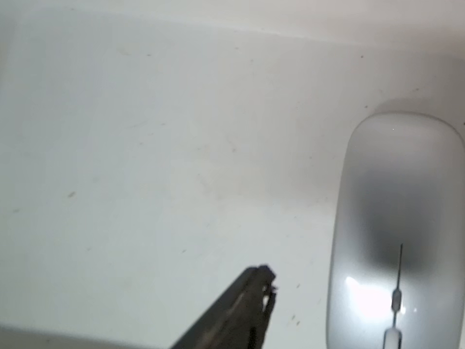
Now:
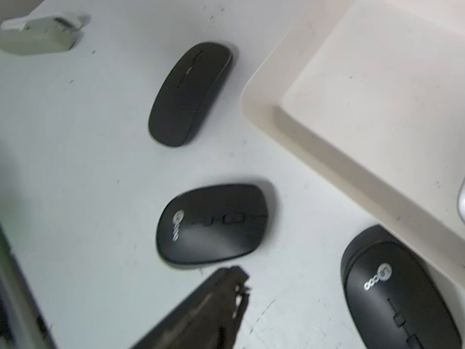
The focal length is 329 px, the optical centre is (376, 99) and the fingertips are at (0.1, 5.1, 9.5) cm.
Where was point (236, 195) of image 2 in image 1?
out of view
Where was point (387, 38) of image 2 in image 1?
[110, 85]
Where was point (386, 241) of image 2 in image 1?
out of view
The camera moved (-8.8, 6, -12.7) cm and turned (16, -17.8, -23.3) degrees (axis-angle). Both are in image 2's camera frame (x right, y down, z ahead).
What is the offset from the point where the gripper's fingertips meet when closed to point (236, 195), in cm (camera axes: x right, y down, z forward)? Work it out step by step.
Match in image 1: out of view, so can't triangulate
Depth ~ 27.0 cm
Right of the camera ~ -11.5 cm
Down from the camera ~ 7.4 cm
From the fingertips = (right, down, depth) - fingertips = (-11.5, 7.4, 27.0) - (0.1, 5.1, 9.5) = (-11.6, 2.3, 17.5) cm
Between the fingers? no
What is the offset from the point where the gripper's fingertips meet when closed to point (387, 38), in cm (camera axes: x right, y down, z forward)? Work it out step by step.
Match in image 1: (110, 85)
Lens distortion: small
Corrected for the turn = (110, 85) rotated by (-16, 17.8, 23.3) degrees = (253, 102)
Shift in x = 253 - 387 = -134 px
Pixels from centre = 253 - 376 = -123 px
Depth = (focal length * move right - pixels from centre * move ahead) / shift = (329 * (-8.8) - (-123) * (-12.7)) / (-134) = (-2895.2 - 1562.1) / (-134) = -4457.3 / (-134) = 33.3 cm
Right of the camera ~ 1.1 cm
Down from the camera ~ -5.7 cm
From the fingertips = (right, down, depth) - fingertips = (1.1, -5.7, 33.3) - (0.1, 5.1, 9.5) = (1.0, -10.8, 23.8) cm
Between the fingers? no
